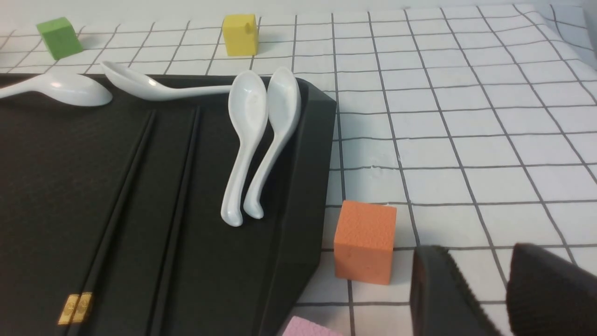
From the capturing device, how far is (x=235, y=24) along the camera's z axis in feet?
1.533

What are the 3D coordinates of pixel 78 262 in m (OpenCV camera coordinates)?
(-0.152, 0.057, 0.282)

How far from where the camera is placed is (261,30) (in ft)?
1.855

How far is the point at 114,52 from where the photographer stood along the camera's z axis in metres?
0.528

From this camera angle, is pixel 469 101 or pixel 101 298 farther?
pixel 469 101

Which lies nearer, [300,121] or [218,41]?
[300,121]

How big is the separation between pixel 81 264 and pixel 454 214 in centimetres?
25.3

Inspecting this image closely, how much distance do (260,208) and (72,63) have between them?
36.7cm

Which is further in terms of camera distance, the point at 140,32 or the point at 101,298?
the point at 140,32

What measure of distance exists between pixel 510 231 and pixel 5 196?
379 mm

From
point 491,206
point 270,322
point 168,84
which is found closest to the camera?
point 270,322

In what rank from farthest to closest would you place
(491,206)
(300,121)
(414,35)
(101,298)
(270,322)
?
(414,35) > (300,121) > (491,206) > (101,298) > (270,322)

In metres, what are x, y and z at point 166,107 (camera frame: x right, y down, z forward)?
(-0.139, -0.068, 0.418)

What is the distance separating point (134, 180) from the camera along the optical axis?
340mm

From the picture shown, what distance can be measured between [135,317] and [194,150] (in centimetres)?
15.5

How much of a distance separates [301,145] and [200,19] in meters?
0.344

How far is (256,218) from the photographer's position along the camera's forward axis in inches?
11.75

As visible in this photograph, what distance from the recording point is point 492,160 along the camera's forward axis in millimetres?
333

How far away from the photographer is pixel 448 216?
29.3 centimetres

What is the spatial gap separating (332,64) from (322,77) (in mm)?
30

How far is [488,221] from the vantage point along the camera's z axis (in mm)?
286

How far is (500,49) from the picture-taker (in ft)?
1.524

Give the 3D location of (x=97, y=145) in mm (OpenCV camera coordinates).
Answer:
(-187, -27, 379)
